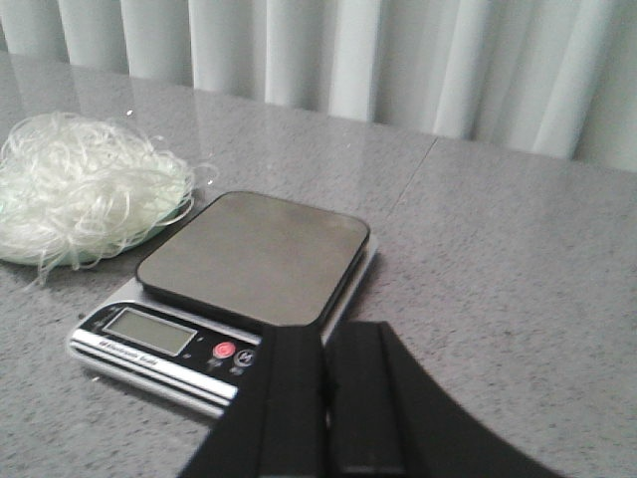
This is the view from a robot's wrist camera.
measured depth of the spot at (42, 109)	671 mm
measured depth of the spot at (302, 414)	79 mm
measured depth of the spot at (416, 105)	707 mm
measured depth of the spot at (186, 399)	277 mm
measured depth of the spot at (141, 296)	333 mm
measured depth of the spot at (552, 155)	649 mm
